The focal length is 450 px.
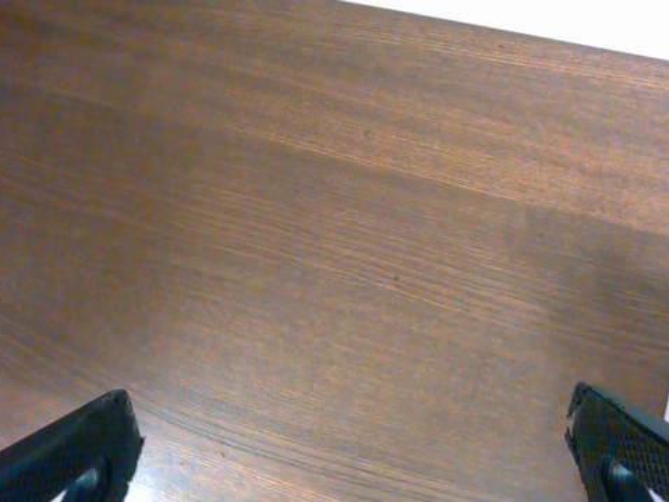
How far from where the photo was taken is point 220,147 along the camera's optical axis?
0.431 m

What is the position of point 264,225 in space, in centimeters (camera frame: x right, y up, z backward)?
(-6.3, 2.3, -41.5)

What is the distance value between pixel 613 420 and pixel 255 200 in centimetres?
37.1

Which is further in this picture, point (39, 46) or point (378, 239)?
point (39, 46)

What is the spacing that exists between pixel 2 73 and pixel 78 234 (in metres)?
0.199

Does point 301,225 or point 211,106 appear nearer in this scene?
point 301,225

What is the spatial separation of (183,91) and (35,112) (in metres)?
0.159

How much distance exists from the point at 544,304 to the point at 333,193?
0.667 ft

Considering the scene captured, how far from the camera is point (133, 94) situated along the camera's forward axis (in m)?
0.455

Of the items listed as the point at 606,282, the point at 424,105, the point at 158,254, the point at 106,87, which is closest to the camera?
the point at 606,282

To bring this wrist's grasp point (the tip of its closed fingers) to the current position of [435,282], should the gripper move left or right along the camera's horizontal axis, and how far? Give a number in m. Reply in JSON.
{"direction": "right", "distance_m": 0.082}

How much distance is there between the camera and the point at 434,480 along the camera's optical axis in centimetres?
36.4

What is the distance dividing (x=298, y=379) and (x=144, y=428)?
148 mm

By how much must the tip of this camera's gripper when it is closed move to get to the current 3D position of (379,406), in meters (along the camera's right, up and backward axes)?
(0.034, -0.097, -0.283)

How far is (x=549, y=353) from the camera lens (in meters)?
0.360

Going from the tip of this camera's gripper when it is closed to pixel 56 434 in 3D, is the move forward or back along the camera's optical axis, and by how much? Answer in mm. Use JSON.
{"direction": "back", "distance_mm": 20}

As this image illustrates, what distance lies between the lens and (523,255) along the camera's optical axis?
372 millimetres

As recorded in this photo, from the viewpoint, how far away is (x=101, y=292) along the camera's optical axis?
1.427 ft

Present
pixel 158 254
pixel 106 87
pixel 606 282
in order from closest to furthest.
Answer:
pixel 606 282 → pixel 158 254 → pixel 106 87

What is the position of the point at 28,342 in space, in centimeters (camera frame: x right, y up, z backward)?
(-28.9, -8.7, -44.2)

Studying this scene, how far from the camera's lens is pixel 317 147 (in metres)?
0.415

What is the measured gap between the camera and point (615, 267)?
35.8cm

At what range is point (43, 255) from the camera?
450mm

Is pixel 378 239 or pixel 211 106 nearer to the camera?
pixel 378 239

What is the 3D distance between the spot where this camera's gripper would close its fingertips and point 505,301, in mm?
308

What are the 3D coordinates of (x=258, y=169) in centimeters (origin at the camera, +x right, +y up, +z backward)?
(-6.9, 7.5, -42.2)

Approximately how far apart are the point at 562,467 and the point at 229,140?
40.2cm
